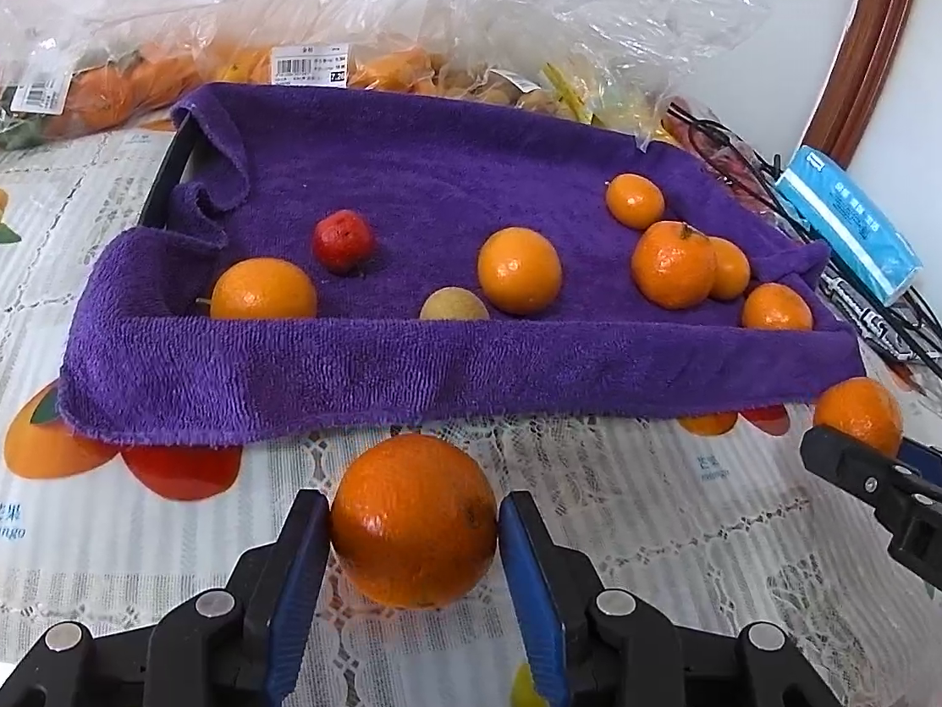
**Question:** Compared to the pale round fruit at (454, 303), does the dark tray at (167, 176) lie to the left or the right in this wrist-camera image?
**Answer:** Left

**Question:** Which direction in the image, down or up, should the dark tray at (167, 176) be moved toward the pale round fruit at (454, 303)?
**Answer:** Down

**Question:** To bring the dark tray at (167, 176) to the small red fruit at (343, 242), is the motion to the right or to the left in the image?
**Answer:** Right

**Question:** To bring the small red fruit at (343, 242) over to the purple towel at (423, 369), does the robot need to move it down or up in the image?
**Answer:** Down

**Question:** Quick check: is the small red fruit at (343, 242) less than 4 cm wide?
**Answer:** Yes

